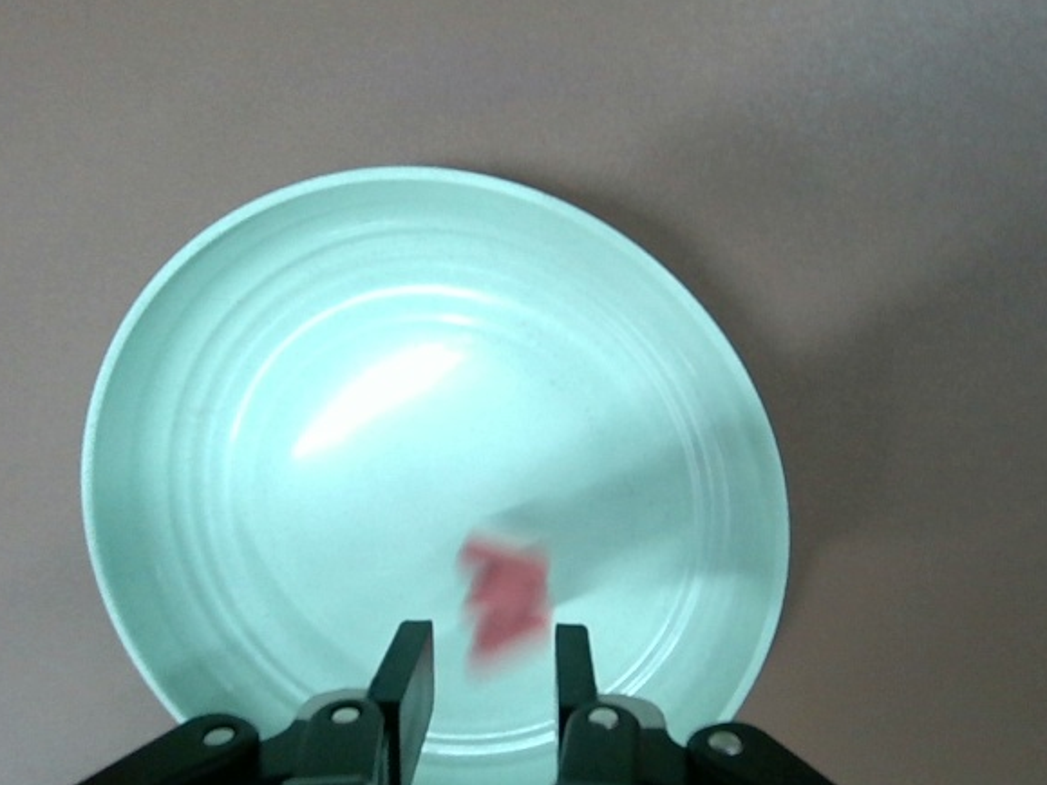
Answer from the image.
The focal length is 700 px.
Would a 1 cm slot accommodate the blurred red letter at (507, 597) widthwise?
Answer: No
Say the depth of the green plate at (257, 431). Use a full sentence.
Answer: The photo places the green plate at (257, 431) at a depth of 21.5 cm.
Report the point-to-point distance between the blurred red letter at (507, 597) and the green plate at (257, 431). Use a full sentence.
Answer: A string stretched from the blurred red letter at (507, 597) to the green plate at (257, 431) would measure 9.2 cm.
How long is the blurred red letter at (507, 597), measured along its longest visible side? Use a full sentence.
Answer: The maximum extent of the blurred red letter at (507, 597) is roughly 3.8 cm.
what depth is the blurred red letter at (507, 597) at
Use a full sentence.
Answer: The blurred red letter at (507, 597) sits 21.5 cm from the camera.
